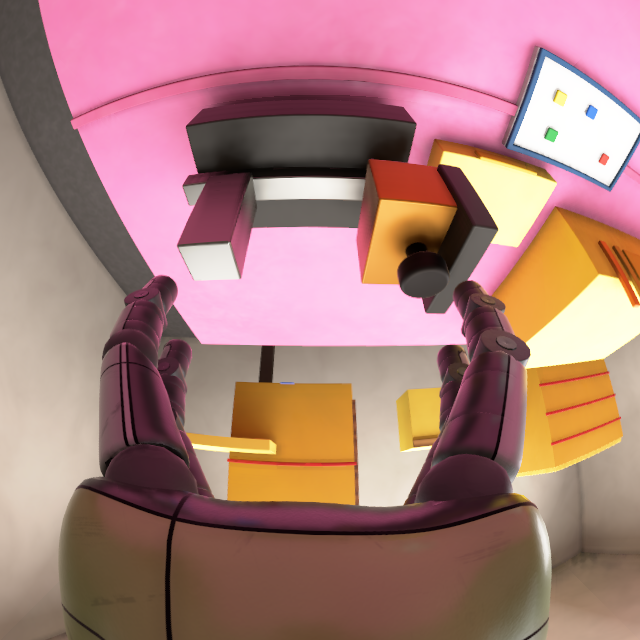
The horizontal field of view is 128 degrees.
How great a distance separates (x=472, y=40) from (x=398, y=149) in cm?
16.1

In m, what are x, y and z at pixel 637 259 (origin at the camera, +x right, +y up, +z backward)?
(0.569, 0.108, -0.275)

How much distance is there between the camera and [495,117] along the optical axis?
228 mm

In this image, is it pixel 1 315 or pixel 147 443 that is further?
pixel 1 315

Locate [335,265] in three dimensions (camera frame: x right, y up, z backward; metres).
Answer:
(0.026, 0.090, -0.469)

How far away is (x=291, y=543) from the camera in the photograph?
25mm

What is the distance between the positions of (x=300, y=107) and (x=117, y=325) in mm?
229

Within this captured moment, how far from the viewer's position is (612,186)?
242mm

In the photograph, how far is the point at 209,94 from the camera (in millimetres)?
220

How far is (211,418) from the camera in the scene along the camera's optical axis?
1.99 metres

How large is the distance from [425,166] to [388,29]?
0.16 meters

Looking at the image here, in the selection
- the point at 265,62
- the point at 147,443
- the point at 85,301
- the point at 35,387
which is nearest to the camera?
the point at 147,443

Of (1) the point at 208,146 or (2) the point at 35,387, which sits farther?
(2) the point at 35,387

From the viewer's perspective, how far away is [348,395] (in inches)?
38.53

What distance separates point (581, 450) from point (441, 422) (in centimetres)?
126.9

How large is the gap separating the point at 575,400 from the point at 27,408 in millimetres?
2478

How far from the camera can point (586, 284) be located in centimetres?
27.4

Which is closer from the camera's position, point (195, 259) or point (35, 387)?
point (195, 259)

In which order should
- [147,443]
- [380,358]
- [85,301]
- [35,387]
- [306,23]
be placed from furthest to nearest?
[380,358]
[85,301]
[35,387]
[306,23]
[147,443]

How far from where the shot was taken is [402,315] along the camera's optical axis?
1.989ft

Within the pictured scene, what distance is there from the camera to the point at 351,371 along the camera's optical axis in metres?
2.22

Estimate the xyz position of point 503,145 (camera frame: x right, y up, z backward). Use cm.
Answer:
(22.7, 21.6, -25.8)

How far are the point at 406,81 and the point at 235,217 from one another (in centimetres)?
22.1
